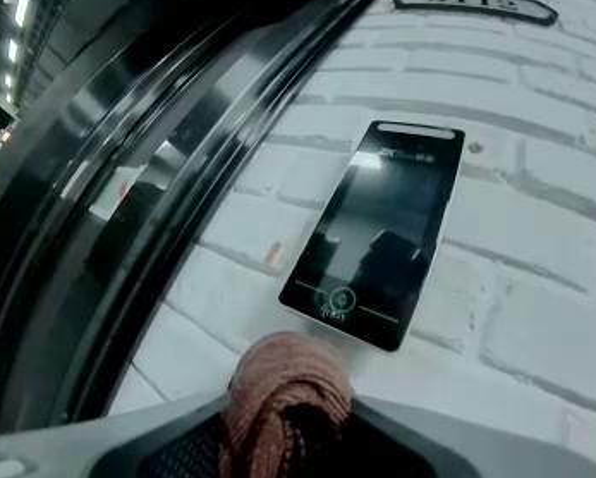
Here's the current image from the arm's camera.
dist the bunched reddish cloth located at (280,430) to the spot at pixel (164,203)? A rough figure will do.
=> 0.21 m
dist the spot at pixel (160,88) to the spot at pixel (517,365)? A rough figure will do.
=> 1.26 m
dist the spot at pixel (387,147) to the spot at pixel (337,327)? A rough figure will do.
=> 0.13 m
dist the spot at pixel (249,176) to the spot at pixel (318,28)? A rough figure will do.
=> 0.25 m
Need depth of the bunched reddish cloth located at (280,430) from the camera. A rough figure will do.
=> 0.07 m
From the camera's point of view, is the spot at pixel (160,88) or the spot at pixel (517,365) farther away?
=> the spot at pixel (160,88)
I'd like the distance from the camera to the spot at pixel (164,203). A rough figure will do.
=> 0.21 m
